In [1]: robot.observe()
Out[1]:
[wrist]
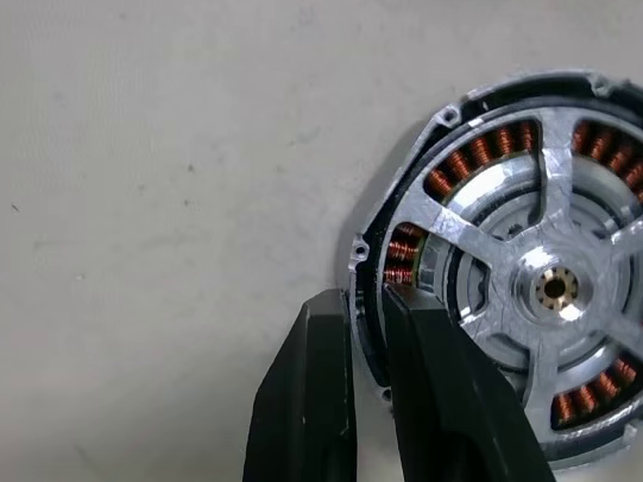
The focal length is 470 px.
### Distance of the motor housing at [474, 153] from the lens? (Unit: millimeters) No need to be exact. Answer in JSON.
{"value_mm": 108}

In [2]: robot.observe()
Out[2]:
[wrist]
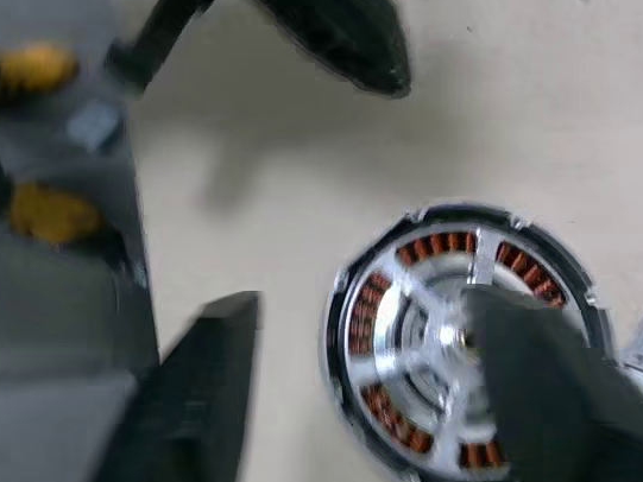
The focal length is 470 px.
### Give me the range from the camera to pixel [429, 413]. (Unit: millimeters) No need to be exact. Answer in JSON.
{"value_mm": 156}

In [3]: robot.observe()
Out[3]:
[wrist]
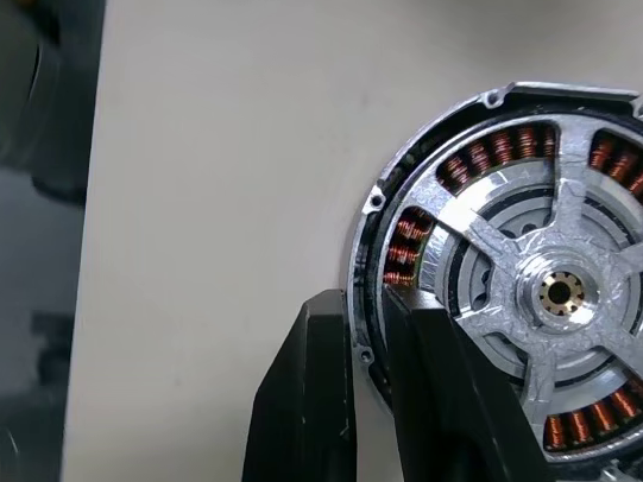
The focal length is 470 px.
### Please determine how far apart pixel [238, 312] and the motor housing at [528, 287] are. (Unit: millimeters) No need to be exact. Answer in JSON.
{"value_mm": 71}

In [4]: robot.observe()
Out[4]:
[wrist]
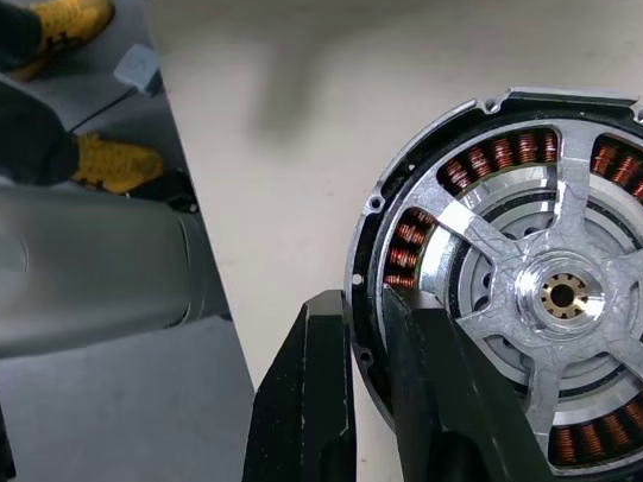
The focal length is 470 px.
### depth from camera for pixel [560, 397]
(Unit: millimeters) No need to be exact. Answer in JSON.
{"value_mm": 98}

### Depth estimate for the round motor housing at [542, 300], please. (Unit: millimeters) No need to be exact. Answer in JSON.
{"value_mm": 97}

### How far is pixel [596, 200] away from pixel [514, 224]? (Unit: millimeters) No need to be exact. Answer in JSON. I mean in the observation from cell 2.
{"value_mm": 51}

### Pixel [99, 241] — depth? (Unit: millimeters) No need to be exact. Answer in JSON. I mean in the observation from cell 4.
{"value_mm": 253}

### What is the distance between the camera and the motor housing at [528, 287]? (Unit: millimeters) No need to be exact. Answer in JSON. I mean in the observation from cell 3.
{"value_mm": 109}

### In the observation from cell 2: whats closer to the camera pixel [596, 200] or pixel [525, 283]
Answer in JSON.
{"value": "pixel [525, 283]"}

